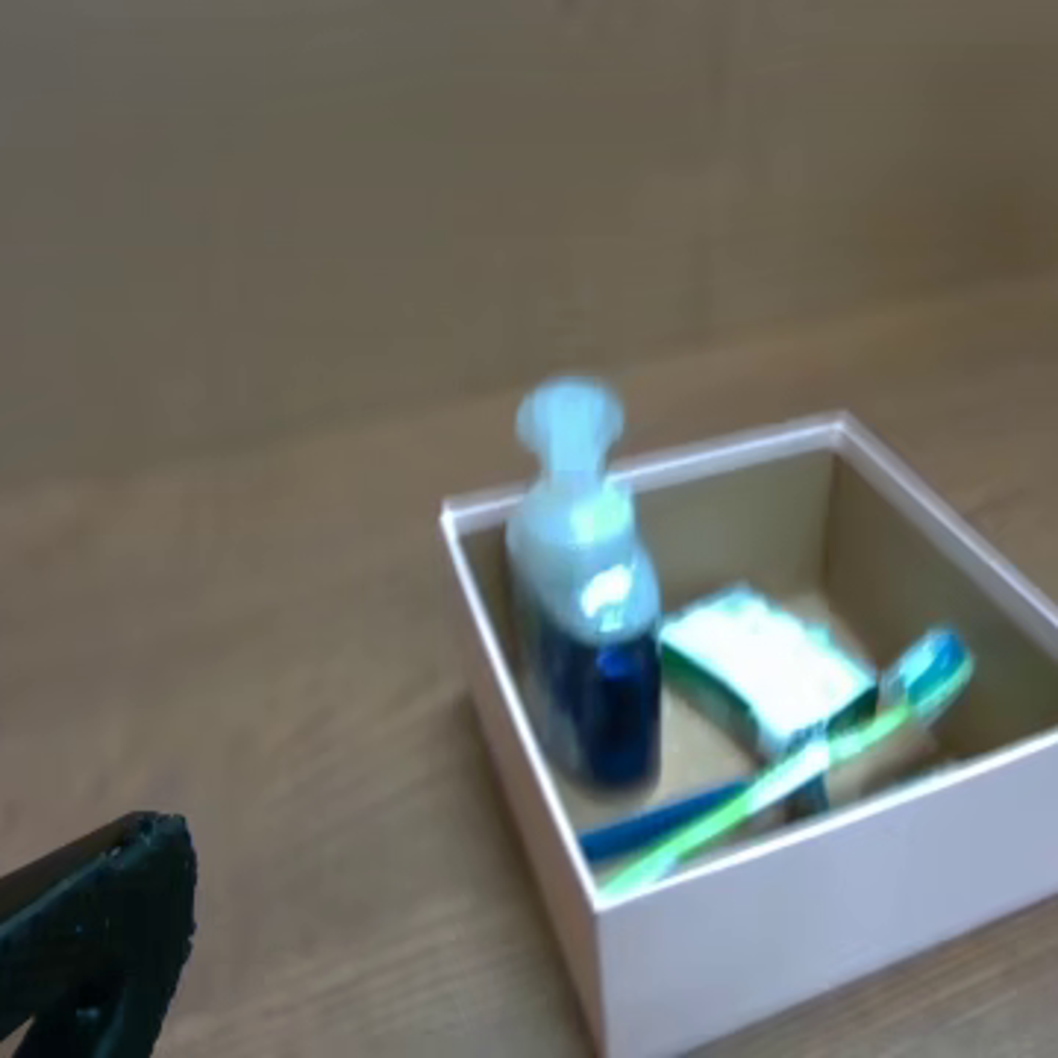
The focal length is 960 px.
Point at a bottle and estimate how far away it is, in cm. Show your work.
Location: (586, 586)
Endpoints: (512, 591), (653, 579)
Apparent span = √((653 - 512)² + (591 - 579)²) = 142 px
Real span ≈ 5.2 cm
Depth = focal length · real span / apparent span = 960 · 5.2 / 142 = 35.2 cm
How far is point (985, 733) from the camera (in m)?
0.385
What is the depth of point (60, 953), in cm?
7.5
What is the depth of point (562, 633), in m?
0.341
